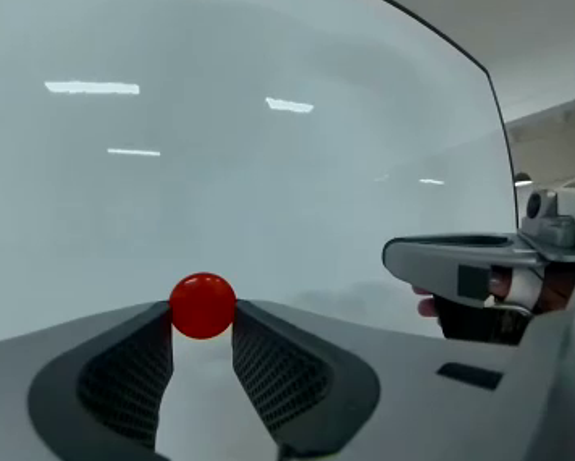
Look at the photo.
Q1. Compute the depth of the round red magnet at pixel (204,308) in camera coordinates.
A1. 4.6 in

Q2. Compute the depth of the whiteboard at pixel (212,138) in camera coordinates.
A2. 8.0 in

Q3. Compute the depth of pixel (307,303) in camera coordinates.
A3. 10.0 in

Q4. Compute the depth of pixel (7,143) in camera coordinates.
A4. 4.3 in

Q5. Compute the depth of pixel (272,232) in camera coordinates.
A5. 9.2 in

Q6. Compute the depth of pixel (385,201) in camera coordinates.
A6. 12.0 in

